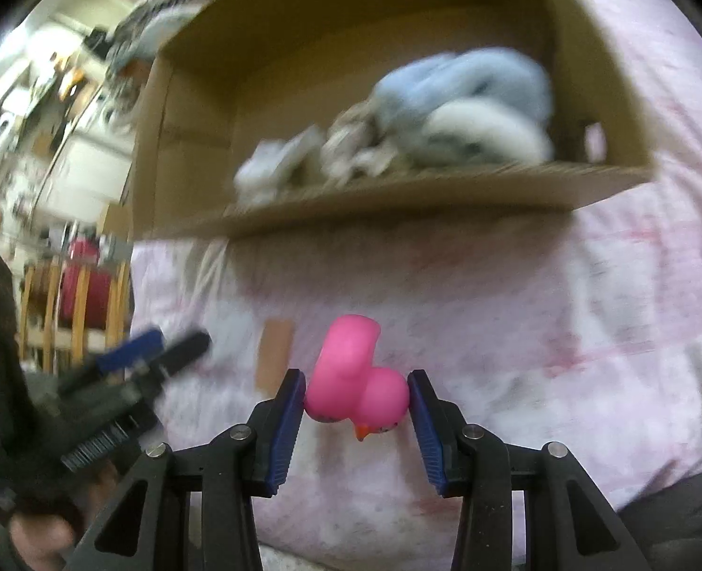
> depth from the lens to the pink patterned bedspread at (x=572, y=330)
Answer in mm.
approximately 110 millimetres
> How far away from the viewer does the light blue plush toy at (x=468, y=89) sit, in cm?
approximately 8.5 centimetres
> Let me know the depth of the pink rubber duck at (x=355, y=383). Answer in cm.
approximately 10.1 centimetres
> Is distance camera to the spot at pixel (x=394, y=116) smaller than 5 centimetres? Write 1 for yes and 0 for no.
0
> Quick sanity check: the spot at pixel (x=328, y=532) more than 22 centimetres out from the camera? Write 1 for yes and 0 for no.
0
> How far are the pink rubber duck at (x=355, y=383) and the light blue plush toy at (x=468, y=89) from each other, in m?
approximately 0.119 metres
